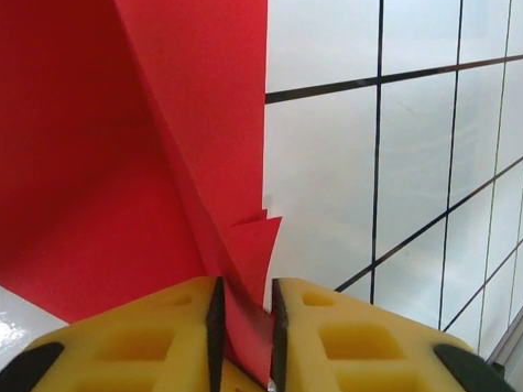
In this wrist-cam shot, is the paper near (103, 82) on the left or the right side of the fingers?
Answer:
left
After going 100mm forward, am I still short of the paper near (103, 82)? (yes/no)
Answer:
no
